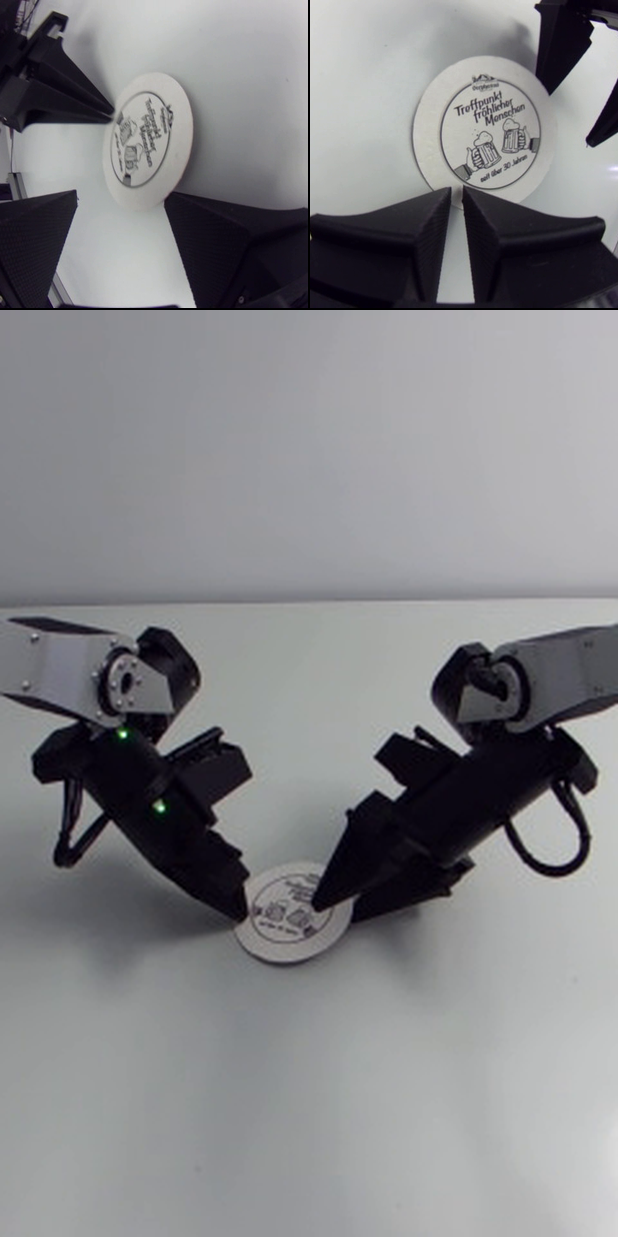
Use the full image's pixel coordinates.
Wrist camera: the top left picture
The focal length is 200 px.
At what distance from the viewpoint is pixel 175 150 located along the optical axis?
11.1 cm

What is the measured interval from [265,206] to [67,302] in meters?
0.358

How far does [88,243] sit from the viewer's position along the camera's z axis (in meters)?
0.202

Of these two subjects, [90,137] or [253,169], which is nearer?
[253,169]

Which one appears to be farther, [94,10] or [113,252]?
[94,10]

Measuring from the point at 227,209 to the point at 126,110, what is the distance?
4.12 inches

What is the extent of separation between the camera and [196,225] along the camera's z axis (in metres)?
0.086

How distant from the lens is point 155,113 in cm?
12.5

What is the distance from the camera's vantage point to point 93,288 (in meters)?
0.200

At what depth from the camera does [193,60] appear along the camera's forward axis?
116 mm

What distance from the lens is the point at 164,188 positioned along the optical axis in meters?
0.114

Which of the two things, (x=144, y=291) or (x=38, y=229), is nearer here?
(x=38, y=229)

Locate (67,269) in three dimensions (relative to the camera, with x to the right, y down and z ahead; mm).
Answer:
(-131, 189, 252)

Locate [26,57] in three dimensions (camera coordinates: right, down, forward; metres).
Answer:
(-0.096, -0.075, 0.113)

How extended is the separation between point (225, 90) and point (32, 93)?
0.413 ft

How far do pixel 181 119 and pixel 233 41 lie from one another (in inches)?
2.32

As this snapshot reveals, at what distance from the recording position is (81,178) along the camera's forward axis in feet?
0.680
